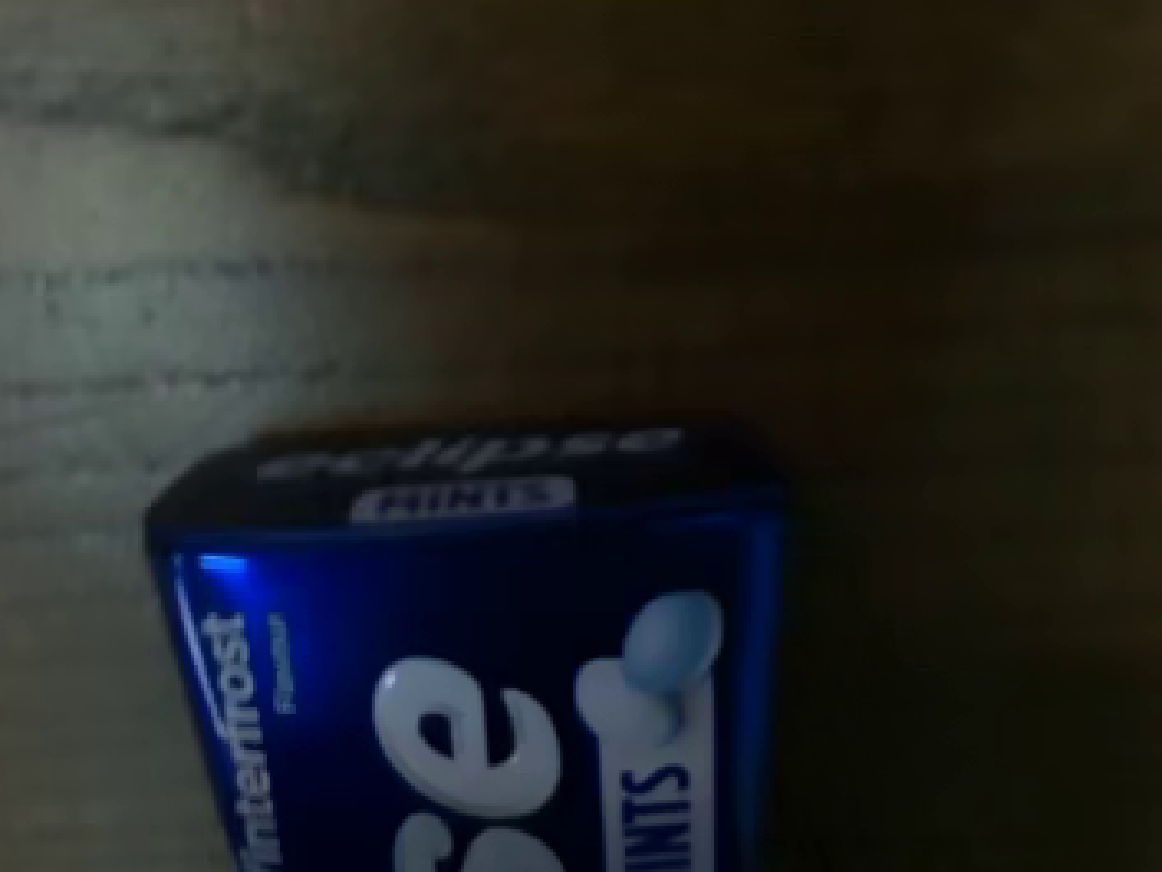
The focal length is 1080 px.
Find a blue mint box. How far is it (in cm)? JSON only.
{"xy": [478, 807], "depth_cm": 6.6}
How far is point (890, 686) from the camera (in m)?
0.092
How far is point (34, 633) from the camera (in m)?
0.089
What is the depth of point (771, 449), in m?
0.084
